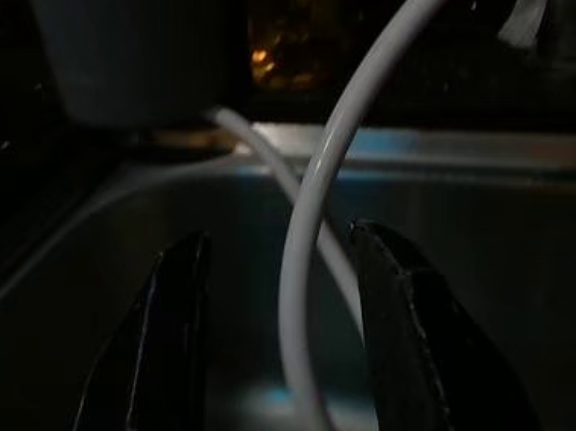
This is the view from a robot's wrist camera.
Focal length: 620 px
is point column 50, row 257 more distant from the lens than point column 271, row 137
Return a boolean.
false
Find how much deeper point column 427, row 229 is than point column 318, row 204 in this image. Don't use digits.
fourteen centimetres
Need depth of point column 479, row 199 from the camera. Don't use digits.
thirty-five centimetres
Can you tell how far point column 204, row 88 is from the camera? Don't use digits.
thirty-six centimetres
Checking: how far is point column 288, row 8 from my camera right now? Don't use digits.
thirty-five centimetres
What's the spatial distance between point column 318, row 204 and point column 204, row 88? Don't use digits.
seventeen centimetres
